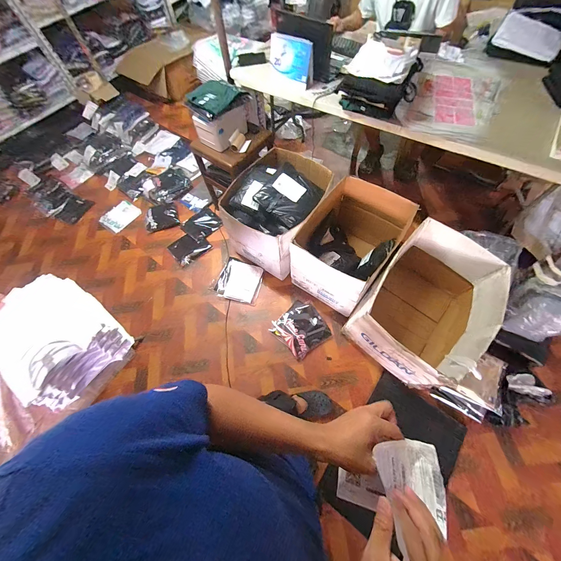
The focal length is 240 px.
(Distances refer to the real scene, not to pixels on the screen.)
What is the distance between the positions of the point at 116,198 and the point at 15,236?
80.9 centimetres

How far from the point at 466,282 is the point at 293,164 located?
1115 mm

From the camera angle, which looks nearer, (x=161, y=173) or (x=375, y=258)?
(x=375, y=258)

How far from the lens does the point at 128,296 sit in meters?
1.58

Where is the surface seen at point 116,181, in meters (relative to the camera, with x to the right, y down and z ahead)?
(-1.383, -0.839, 2.037)

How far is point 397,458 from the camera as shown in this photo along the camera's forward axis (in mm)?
350

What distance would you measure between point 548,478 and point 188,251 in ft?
7.19

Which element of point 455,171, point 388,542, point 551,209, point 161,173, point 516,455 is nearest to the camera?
point 388,542

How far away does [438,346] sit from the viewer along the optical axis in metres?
1.28

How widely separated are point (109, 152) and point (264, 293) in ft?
6.16

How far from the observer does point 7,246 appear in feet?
6.16

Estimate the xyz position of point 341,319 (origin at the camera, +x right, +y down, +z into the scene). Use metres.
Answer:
(0.348, 0.223, 1.371)

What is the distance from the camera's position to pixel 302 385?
126.6 cm

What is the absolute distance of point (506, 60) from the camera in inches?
46.27

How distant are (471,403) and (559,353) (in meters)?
0.60

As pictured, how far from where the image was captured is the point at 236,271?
1.55 meters

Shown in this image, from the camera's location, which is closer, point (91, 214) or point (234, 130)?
point (234, 130)

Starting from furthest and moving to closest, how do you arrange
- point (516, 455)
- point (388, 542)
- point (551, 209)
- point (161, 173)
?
point (161, 173) → point (551, 209) → point (516, 455) → point (388, 542)

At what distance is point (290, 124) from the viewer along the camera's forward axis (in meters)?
2.04

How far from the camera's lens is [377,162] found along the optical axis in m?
1.85

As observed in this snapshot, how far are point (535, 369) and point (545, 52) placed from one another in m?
1.47

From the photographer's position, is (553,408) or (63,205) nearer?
(553,408)

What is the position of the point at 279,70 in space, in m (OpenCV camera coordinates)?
(-0.006, -1.061, 1.220)
